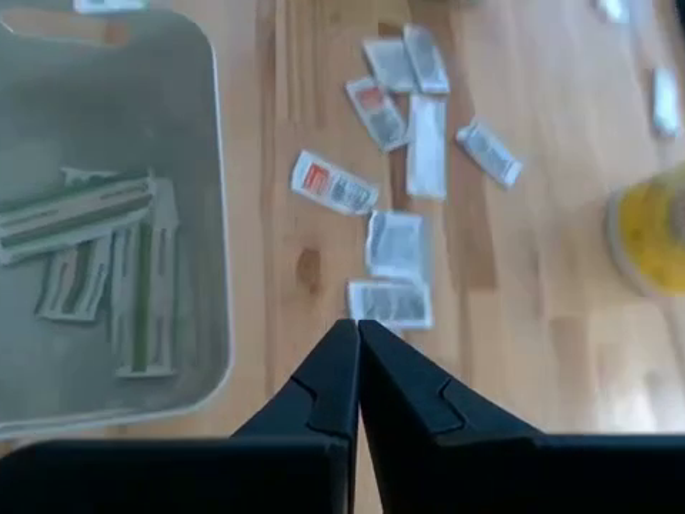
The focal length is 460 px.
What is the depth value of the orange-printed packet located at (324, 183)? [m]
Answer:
0.327 m
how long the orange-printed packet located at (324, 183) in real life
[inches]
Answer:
2.5 in
